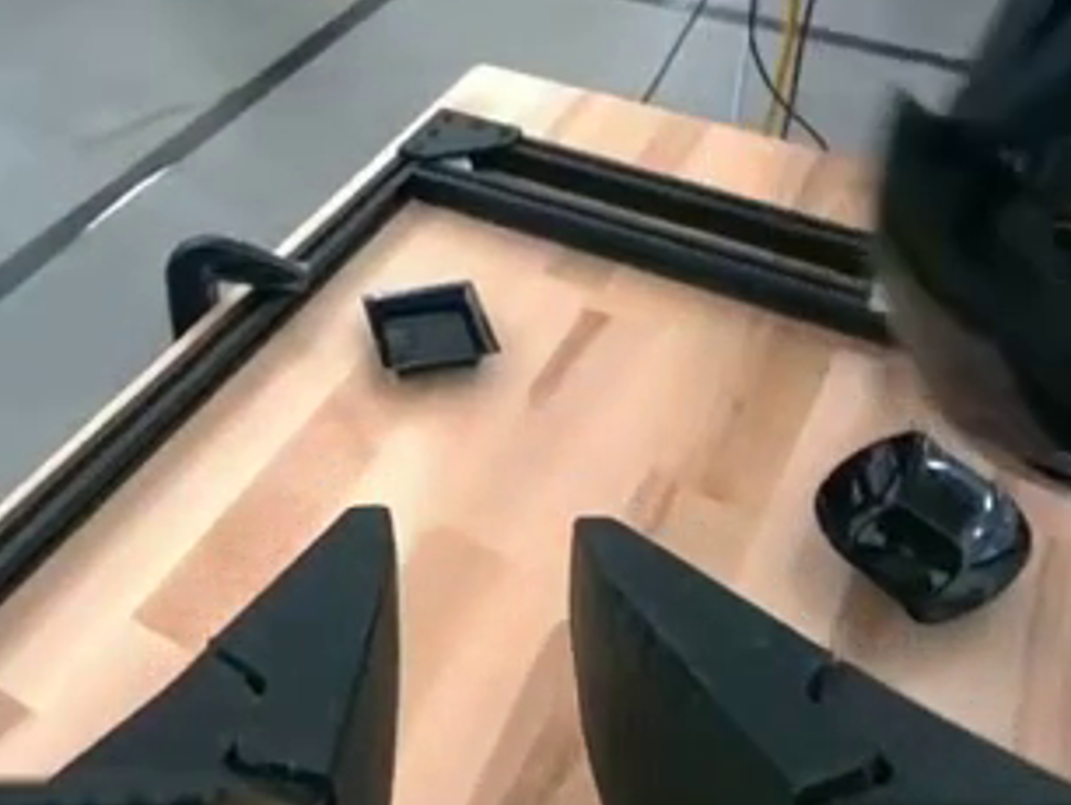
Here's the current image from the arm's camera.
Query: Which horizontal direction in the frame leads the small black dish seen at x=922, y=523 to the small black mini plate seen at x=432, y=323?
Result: Left.
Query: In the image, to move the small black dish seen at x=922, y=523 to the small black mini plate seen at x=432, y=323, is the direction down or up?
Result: Up.
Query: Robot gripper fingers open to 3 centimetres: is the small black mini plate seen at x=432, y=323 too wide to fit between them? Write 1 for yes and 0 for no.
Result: 1
